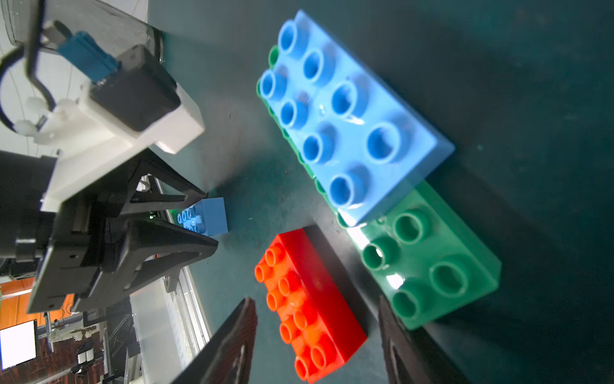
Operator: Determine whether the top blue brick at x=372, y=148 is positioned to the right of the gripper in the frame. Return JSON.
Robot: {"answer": true}
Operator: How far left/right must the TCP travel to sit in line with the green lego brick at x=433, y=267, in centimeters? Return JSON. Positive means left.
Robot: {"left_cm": -3.2}
